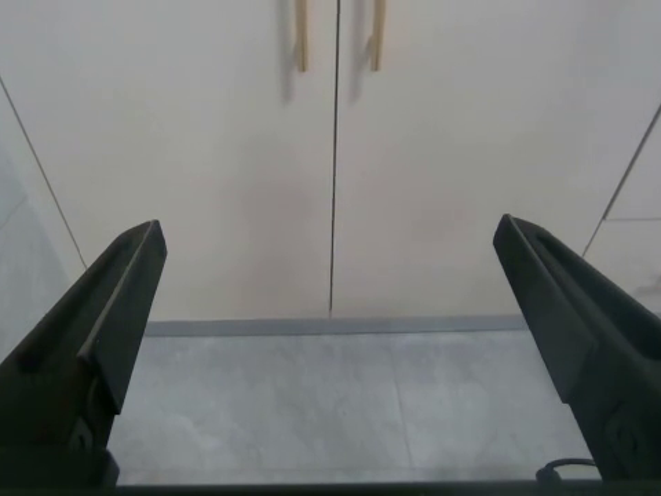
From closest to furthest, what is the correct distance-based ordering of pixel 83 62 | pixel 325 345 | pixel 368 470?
pixel 83 62 → pixel 368 470 → pixel 325 345

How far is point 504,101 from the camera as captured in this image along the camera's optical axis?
0.57 metres

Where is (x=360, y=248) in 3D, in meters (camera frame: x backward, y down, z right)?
(-0.727, 0.002, 0.045)

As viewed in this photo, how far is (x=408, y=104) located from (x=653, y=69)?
0.29 metres

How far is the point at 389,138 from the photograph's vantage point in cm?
59.4

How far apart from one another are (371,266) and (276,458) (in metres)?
0.37

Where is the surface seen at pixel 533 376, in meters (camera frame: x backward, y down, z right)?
(-0.885, 0.247, 0.386)

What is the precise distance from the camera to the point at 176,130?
0.56 m

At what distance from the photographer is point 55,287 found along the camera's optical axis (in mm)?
667

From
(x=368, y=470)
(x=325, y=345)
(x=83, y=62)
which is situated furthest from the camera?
(x=325, y=345)

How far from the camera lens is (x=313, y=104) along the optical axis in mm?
555

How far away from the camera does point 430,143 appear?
606 mm

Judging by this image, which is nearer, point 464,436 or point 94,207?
point 94,207

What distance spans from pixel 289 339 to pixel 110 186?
470 mm

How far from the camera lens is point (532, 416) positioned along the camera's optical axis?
2.730 ft

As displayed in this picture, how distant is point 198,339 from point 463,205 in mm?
577

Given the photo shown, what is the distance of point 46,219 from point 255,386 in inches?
18.35

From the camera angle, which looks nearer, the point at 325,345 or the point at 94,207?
the point at 94,207

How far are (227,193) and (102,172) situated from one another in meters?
0.17

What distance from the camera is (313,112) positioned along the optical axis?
562 mm

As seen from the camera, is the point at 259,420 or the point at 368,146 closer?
the point at 368,146

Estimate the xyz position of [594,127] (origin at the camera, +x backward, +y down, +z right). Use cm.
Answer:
(-60.9, -15.6, 34.0)

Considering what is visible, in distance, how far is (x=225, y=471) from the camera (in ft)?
2.43
